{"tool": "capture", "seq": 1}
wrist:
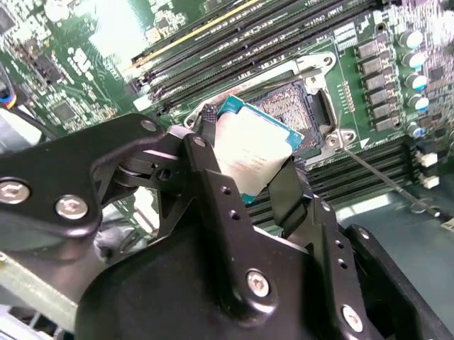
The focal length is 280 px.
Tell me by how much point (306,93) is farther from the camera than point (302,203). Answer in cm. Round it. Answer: 5 centimetres
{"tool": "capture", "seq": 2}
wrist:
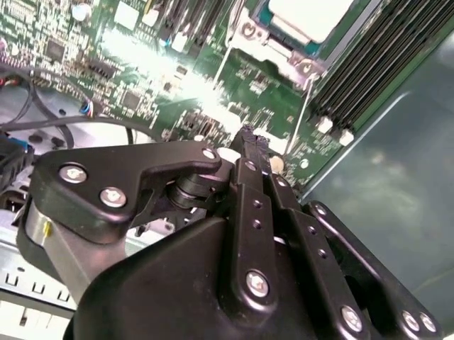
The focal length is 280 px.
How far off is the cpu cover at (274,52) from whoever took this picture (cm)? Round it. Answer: 18 centimetres
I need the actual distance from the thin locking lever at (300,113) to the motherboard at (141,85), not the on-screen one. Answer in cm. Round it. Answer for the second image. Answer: 12 centimetres
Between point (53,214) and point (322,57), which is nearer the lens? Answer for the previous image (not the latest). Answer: point (53,214)
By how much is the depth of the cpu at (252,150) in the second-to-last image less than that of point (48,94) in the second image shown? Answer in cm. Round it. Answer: 8 centimetres
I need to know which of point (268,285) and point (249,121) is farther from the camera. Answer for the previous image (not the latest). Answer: point (249,121)
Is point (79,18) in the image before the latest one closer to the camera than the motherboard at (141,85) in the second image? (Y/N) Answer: Y
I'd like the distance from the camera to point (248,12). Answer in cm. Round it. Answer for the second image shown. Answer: 17 centimetres
